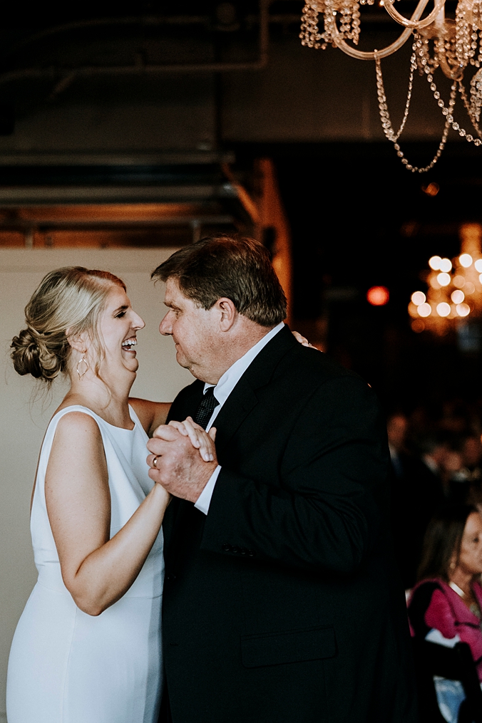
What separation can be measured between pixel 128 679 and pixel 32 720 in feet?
0.79

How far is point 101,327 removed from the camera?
2.33 metres

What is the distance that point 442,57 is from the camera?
3.42 meters

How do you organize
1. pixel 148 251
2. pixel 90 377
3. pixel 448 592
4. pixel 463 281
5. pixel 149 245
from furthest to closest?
pixel 463 281 → pixel 149 245 → pixel 148 251 → pixel 448 592 → pixel 90 377

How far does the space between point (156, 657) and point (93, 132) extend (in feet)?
11.4

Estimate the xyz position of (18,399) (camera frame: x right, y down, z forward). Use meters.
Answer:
(-1.13, 0.20, 4.72)

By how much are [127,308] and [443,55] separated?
1.76 m

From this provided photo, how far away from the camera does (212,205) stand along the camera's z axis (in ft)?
16.8

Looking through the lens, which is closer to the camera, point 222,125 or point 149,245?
point 222,125

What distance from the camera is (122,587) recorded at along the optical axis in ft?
6.55

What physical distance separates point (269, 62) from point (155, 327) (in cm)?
158

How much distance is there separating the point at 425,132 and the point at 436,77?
340 mm

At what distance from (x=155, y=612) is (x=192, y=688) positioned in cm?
32

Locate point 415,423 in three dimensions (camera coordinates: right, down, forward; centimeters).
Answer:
(219, 78, 1166)

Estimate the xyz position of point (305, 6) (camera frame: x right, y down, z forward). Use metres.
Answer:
(0.20, -1.11, 2.97)

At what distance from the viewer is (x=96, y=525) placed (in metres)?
2.05

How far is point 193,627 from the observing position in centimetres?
195

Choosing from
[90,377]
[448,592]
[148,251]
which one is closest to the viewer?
[90,377]

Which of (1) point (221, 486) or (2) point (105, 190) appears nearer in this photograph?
(1) point (221, 486)

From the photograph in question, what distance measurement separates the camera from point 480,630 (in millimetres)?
3392

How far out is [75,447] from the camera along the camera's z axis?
2102 mm

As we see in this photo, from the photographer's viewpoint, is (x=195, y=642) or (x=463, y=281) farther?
(x=463, y=281)

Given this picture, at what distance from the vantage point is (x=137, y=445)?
2383mm
